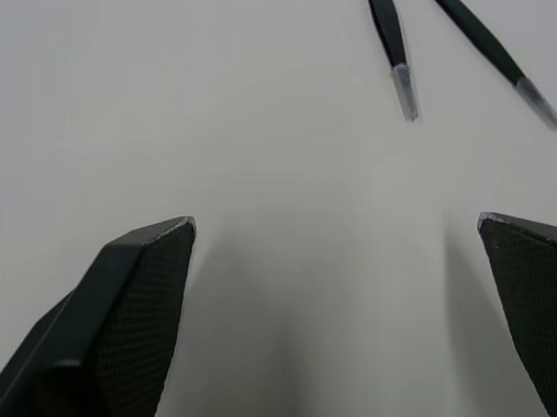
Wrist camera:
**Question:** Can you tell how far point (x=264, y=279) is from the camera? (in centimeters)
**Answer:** approx. 11.4 cm

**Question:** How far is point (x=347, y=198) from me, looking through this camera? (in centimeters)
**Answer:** approx. 12.7 cm

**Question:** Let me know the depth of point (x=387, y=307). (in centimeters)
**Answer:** approx. 10.9 cm

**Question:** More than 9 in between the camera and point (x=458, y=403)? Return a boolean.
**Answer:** false

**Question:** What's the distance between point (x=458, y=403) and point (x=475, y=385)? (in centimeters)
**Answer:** approx. 0.6 cm

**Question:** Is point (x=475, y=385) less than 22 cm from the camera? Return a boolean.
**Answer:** true

